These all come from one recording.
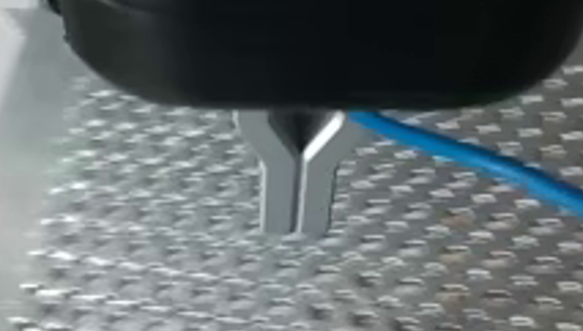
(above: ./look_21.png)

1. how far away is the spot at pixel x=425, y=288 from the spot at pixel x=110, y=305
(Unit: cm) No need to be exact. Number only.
16
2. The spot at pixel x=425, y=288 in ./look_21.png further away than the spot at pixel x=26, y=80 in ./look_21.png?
no
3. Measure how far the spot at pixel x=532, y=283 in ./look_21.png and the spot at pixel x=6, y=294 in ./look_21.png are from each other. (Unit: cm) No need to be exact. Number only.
27
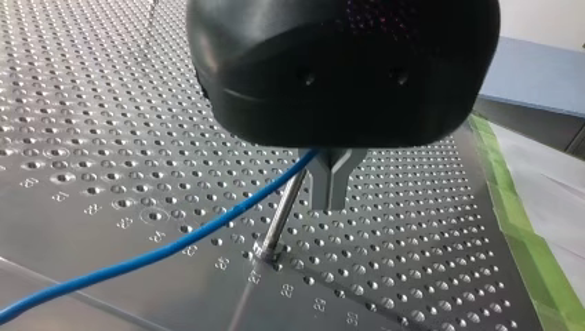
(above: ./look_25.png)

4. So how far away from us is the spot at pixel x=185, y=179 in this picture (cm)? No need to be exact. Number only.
29
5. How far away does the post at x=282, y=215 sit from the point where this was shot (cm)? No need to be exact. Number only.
24
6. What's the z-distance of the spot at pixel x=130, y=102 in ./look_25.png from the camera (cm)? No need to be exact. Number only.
36
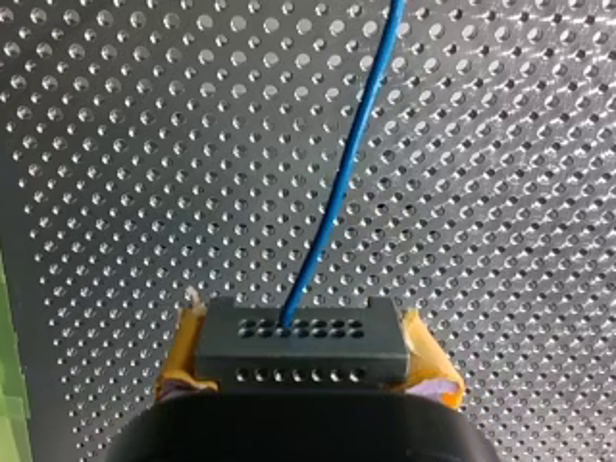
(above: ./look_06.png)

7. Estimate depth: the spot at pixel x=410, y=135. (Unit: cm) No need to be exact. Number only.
39
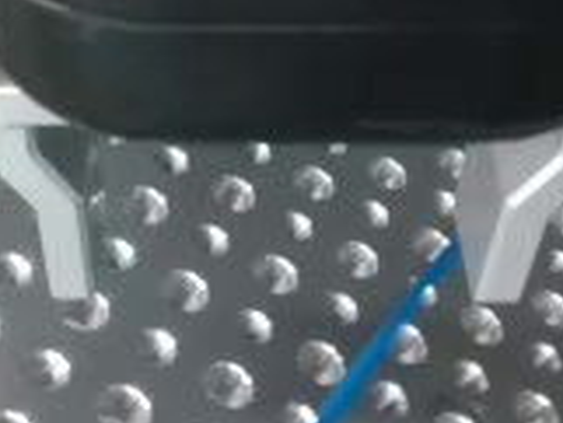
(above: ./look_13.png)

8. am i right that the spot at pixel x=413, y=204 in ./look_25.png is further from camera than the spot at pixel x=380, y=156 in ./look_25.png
no
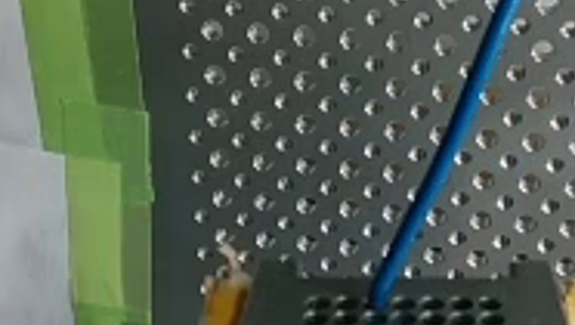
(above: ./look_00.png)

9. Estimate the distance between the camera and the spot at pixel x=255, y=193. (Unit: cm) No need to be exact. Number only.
43
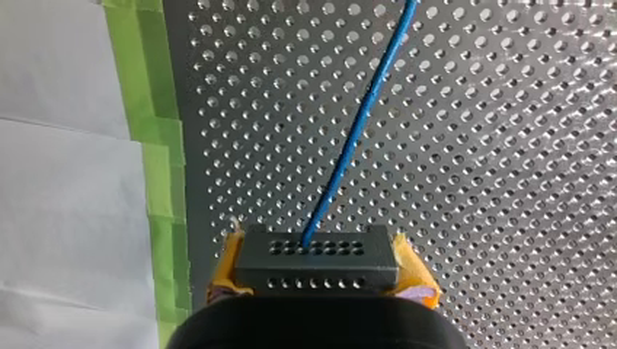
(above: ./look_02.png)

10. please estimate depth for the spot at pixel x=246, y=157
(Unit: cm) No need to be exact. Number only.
41
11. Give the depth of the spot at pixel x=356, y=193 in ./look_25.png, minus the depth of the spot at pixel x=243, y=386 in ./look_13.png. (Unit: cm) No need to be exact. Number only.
18
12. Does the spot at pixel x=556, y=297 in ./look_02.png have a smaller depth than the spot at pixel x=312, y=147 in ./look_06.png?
no
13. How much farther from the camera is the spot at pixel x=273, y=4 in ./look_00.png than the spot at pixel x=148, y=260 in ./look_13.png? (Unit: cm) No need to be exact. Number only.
20
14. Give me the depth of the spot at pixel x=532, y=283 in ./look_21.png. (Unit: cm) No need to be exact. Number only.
40
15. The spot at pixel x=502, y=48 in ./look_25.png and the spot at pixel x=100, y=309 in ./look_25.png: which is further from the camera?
spot at pixel x=502, y=48 in ./look_25.png
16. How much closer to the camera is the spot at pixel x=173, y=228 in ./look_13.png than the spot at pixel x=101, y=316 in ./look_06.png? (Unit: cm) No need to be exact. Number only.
25
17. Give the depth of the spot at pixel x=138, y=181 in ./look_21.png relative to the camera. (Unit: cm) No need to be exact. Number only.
45
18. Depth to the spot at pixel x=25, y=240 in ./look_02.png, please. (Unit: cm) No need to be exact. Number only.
51
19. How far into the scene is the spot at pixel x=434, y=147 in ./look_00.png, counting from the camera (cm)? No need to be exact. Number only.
40
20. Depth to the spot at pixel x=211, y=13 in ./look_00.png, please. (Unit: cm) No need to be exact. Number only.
40
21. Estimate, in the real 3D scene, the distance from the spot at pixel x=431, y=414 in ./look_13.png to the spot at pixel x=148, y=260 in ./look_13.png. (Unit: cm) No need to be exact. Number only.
6
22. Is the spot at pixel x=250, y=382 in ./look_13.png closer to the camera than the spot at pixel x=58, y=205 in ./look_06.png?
yes
